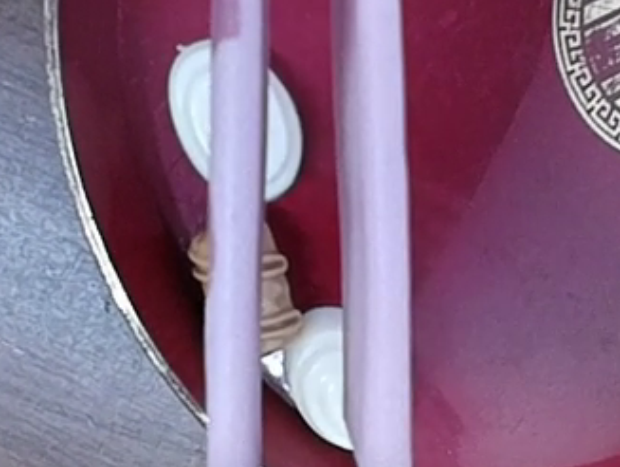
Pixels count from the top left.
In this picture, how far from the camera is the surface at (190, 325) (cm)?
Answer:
Roughly 14.1 centimeters
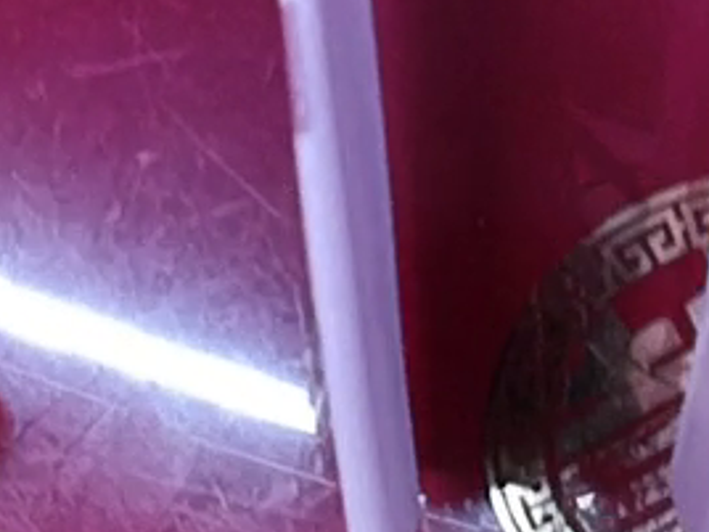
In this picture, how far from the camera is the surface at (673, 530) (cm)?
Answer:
Roughly 11.5 centimeters
